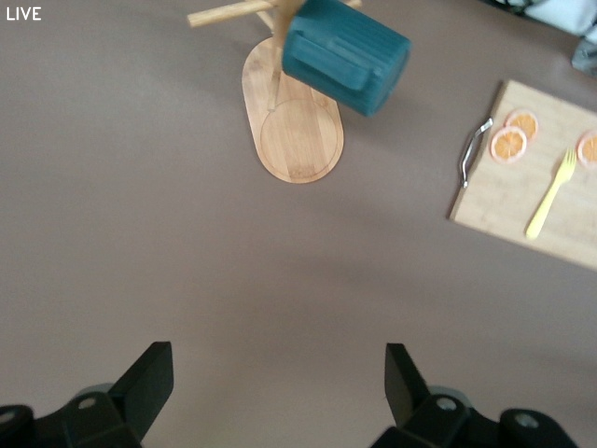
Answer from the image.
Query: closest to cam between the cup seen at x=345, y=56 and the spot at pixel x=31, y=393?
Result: The cup seen at x=345, y=56
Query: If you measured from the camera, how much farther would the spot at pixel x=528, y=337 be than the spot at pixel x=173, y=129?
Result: Approximately 141 mm
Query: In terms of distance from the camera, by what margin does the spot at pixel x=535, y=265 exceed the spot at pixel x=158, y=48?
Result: Approximately 134 mm
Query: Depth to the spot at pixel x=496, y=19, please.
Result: Approximately 561 mm
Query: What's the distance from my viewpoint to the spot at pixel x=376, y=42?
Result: Approximately 345 mm
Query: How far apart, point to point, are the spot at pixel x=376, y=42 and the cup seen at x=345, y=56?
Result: Approximately 33 mm
